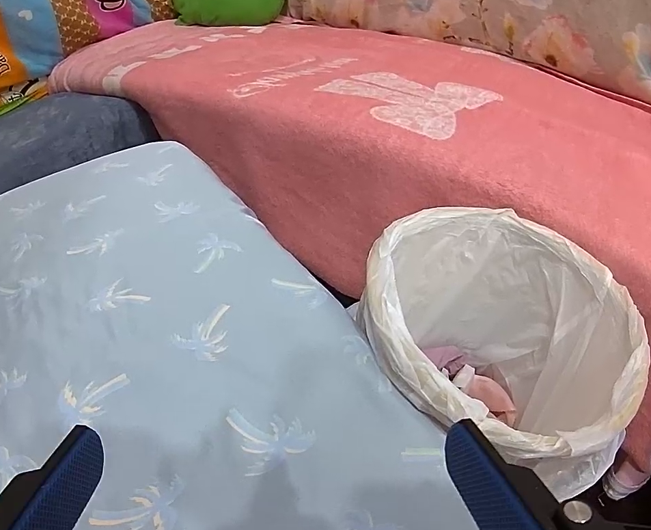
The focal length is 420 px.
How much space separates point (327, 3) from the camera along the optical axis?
1049 millimetres

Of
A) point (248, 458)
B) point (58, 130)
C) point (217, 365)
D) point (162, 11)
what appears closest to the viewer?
point (248, 458)

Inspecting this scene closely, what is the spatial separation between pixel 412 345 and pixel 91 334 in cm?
22.4

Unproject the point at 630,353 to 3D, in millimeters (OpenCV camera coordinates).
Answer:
(249, 62, 269)

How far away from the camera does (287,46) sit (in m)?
0.779

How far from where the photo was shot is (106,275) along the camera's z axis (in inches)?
12.49

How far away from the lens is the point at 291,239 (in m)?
0.599

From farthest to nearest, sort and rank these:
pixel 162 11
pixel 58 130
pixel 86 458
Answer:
pixel 162 11 → pixel 58 130 → pixel 86 458

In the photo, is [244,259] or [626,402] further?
[244,259]

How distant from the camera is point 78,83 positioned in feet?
2.615

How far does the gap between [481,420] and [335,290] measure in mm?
381

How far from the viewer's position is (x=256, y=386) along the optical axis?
9.66 inches

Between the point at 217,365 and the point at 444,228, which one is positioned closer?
the point at 217,365

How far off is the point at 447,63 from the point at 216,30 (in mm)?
604

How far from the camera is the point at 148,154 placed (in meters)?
0.499

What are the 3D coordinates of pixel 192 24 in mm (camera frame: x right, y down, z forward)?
(-371, -735, 1074)

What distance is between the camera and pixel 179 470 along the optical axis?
0.652 feet

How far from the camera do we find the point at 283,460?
20.9 cm

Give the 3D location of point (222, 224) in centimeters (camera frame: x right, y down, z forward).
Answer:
(-9.3, -3.7, 37.3)

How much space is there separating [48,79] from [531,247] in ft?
3.693

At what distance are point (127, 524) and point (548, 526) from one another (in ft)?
0.658

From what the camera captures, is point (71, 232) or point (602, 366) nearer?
point (602, 366)

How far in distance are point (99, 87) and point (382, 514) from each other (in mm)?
917
